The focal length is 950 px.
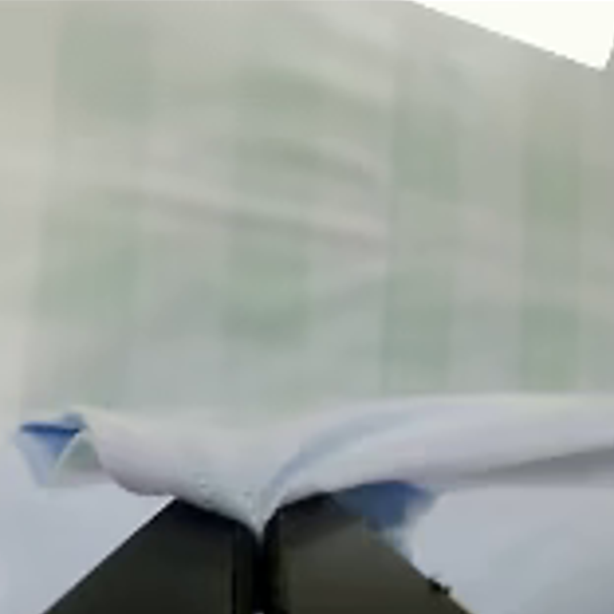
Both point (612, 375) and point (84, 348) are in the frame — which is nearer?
point (84, 348)

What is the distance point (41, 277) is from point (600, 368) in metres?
0.28

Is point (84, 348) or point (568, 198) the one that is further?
point (568, 198)

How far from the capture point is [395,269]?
0.42 meters

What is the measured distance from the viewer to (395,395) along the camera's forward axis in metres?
0.41

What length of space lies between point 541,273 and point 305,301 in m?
0.13

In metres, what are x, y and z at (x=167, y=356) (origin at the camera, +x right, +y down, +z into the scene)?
(-0.054, 0.019, 0.367)

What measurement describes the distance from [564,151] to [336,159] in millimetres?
131

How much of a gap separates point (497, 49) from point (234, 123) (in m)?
0.15

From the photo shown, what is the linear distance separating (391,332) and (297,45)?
13.1cm

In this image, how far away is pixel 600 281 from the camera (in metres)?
0.48

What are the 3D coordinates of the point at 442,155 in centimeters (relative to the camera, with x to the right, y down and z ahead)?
(6.3, -7.0, 44.3)

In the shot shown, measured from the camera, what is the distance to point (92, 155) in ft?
1.20

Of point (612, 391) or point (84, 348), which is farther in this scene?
point (612, 391)

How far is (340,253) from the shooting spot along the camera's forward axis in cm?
41.1

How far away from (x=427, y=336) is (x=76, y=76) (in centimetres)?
18.6

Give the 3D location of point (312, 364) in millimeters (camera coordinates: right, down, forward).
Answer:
(2, 24, 397)

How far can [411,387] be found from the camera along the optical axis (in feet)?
1.37

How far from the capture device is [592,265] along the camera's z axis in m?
0.48

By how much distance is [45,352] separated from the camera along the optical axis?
345 mm

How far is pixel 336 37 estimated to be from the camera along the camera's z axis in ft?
1.39
